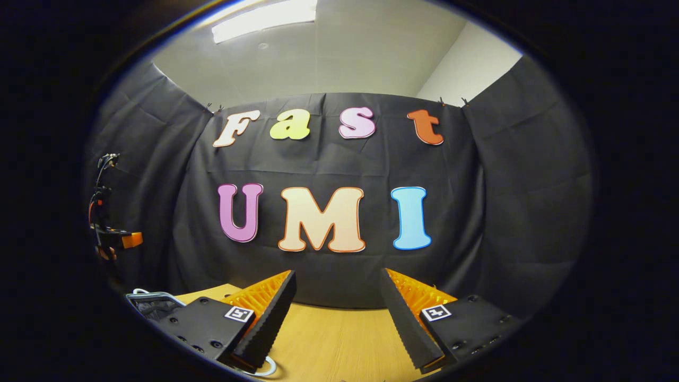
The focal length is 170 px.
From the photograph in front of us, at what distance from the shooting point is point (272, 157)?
2.571 feet

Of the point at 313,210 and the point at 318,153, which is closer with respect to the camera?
the point at 313,210

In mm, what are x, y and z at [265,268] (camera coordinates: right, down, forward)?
(-335, 377, 648)

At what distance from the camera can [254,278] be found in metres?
0.643

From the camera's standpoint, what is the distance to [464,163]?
2.372 ft

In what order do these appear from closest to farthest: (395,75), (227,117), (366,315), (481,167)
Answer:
(366,315) → (481,167) → (227,117) → (395,75)

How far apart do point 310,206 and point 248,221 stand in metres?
0.303

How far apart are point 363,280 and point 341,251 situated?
17.8 centimetres

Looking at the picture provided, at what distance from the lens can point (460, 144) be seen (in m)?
0.755

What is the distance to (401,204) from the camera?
0.701 m

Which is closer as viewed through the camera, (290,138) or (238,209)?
(238,209)

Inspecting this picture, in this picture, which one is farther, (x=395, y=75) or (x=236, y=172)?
(x=395, y=75)

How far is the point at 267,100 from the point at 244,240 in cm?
101.0

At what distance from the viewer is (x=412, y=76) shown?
155.3 cm

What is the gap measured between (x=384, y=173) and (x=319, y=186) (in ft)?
0.990

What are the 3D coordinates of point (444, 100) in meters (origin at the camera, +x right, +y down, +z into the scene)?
(1.088, -1.118, 1.254)

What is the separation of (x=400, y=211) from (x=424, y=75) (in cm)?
219.0

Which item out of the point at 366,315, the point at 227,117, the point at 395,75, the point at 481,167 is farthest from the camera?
the point at 395,75

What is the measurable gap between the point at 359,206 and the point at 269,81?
7.497ft

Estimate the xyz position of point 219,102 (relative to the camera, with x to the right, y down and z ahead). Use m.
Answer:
(-1.969, -1.715, 1.859)

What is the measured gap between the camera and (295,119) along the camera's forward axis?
852mm

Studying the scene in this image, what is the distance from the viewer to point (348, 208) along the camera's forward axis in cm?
70.1

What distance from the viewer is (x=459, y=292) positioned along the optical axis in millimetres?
595
